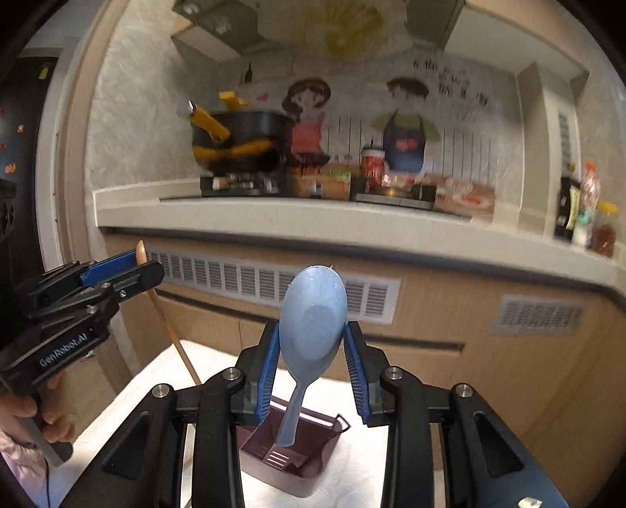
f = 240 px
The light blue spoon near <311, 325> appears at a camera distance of 11.4 centimeters.
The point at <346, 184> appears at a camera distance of 86.4 centimeters.
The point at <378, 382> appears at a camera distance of 7.6 centimeters.
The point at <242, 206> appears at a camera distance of 35.5 centimeters.
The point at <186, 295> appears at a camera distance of 48.3 centimeters.
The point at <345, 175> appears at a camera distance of 85.3 centimeters.
